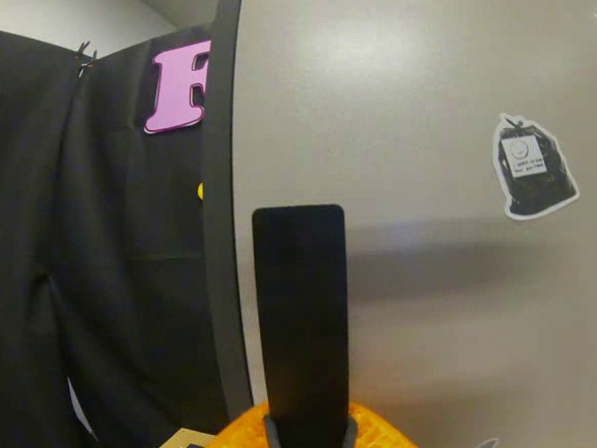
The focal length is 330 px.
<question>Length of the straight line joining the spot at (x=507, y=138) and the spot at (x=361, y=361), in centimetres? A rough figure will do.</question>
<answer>13 centimetres.</answer>
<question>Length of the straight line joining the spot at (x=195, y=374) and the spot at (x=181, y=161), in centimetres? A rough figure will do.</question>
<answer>60 centimetres.</answer>
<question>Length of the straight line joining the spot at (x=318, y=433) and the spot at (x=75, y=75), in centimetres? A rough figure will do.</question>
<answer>124 centimetres.</answer>
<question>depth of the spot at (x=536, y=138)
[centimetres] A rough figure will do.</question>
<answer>11 centimetres.</answer>
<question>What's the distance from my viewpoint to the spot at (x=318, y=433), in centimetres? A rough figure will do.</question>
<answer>10 centimetres.</answer>
